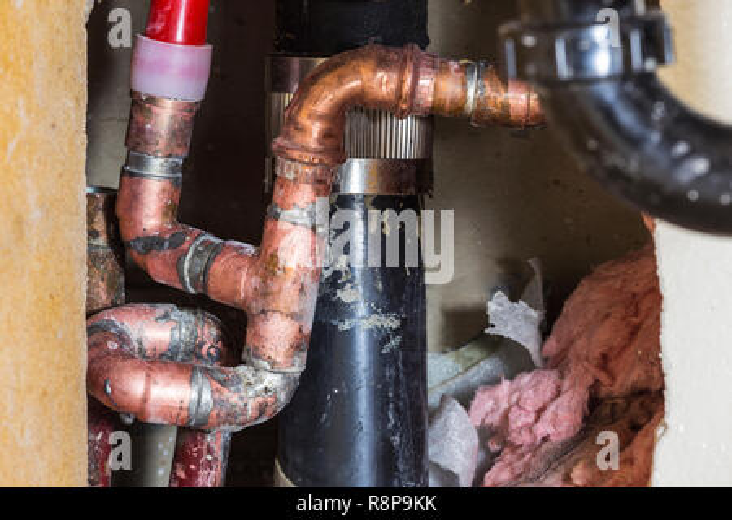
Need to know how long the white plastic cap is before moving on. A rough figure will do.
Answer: 23 mm
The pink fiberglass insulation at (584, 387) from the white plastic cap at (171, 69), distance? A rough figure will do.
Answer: 175 mm
